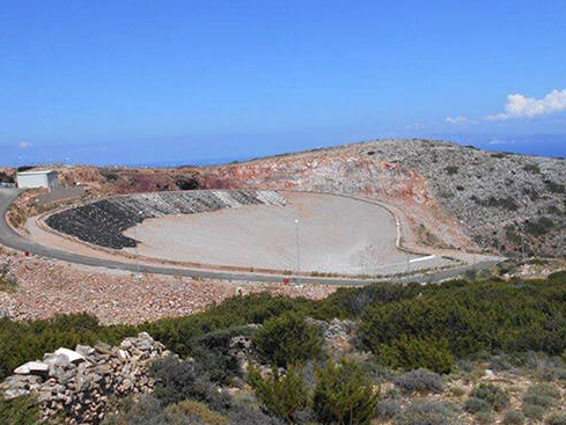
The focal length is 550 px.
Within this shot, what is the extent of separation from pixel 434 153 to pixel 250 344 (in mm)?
65631

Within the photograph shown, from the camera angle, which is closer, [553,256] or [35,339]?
[35,339]

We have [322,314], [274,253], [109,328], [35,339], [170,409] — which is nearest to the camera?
[170,409]

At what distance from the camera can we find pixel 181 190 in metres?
62.0

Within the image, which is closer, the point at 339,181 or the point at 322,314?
the point at 322,314

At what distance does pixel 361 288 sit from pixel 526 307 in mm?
6886

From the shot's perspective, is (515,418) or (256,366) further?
(256,366)

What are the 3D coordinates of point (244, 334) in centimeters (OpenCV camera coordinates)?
(-83, 264, 1190)

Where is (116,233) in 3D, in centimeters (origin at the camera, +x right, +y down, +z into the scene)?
(-1232, 156, 4090)

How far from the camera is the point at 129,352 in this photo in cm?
921

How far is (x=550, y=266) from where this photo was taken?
3330 centimetres

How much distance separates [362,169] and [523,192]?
1862 centimetres

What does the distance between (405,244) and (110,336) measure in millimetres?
37696

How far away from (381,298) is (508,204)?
4707 centimetres

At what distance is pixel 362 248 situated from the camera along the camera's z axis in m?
44.8

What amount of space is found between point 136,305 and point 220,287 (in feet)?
14.8

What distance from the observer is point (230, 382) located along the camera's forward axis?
33.8ft

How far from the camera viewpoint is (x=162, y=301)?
76.2 feet

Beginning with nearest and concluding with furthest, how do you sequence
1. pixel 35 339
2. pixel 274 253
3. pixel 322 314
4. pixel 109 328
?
pixel 35 339, pixel 109 328, pixel 322 314, pixel 274 253

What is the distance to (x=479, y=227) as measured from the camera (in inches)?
2245

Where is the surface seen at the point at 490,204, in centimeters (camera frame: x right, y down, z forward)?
(2284, -87, 6103)

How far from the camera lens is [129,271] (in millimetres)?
27564

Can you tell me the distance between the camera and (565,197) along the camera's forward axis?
60884 millimetres
